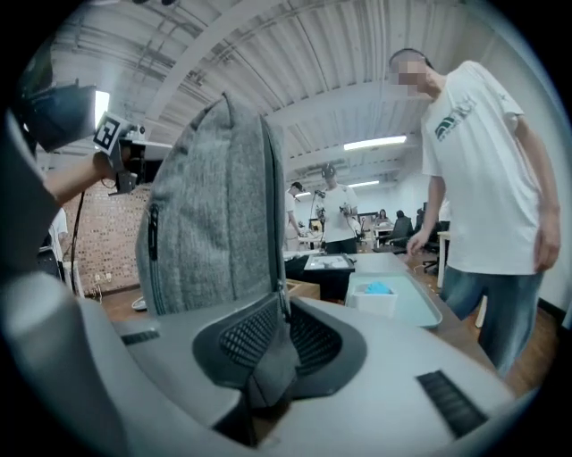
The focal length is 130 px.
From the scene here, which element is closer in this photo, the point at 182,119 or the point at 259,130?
the point at 259,130

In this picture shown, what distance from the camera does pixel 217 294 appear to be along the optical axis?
0.090 meters

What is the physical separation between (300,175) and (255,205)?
478.0cm

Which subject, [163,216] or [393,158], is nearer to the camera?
[163,216]

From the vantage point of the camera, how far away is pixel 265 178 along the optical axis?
0.329 feet

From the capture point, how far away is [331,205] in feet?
4.397

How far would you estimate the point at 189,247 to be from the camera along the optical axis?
8.5 cm

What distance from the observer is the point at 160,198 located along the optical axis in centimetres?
9.0

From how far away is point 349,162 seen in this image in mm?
3906

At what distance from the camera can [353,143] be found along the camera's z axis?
2.064 m

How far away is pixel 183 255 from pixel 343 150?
3861 mm

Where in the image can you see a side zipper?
(152, 241)

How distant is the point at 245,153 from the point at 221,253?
7.6 centimetres

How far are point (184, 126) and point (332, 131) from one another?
2.955 meters

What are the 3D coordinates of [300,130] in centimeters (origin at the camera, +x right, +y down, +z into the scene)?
(32.9, -202.9, 247.7)

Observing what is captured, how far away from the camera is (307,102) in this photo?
1.643m

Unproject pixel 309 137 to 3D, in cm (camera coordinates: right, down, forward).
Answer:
(56.1, -204.5, 273.6)

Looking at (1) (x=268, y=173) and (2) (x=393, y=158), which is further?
(2) (x=393, y=158)
